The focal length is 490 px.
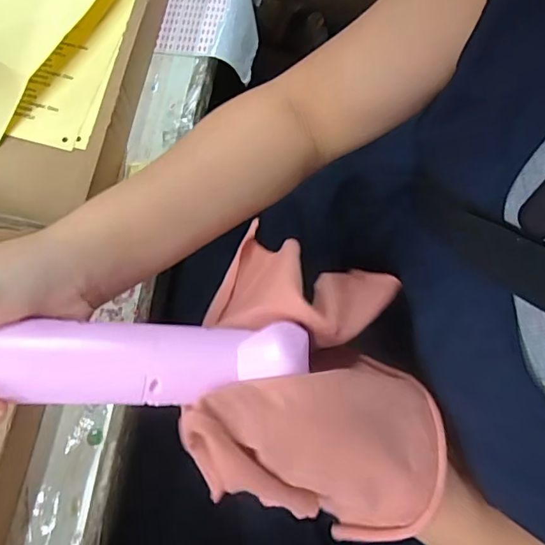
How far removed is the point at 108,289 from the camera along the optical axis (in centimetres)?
27.0

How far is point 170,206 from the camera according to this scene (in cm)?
28.4

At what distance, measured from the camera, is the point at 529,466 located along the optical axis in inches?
10.68

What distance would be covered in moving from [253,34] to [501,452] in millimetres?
422

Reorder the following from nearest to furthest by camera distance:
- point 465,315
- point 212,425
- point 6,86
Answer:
point 212,425 → point 465,315 → point 6,86

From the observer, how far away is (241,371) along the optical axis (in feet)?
0.849

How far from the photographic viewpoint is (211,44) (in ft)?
1.444

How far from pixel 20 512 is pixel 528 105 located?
394 mm

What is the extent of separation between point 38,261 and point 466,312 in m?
0.223

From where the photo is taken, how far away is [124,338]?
0.819 ft

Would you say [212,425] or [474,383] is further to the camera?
[474,383]

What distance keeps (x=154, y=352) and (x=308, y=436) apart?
0.274 feet

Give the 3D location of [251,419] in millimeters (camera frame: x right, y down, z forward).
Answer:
(-11, 64, 247)

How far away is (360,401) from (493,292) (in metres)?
0.088

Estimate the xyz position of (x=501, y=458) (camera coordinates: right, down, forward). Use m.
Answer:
(0.116, 0.090, 0.284)

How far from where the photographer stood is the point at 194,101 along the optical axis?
0.430 m

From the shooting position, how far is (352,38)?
0.968 ft

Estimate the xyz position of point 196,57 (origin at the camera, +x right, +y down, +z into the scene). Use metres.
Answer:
(-0.074, -0.208, 0.437)

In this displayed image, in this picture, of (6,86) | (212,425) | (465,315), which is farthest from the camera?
(6,86)

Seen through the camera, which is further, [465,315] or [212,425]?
[465,315]

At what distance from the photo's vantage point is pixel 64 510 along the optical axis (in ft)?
1.188

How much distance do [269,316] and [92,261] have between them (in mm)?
100
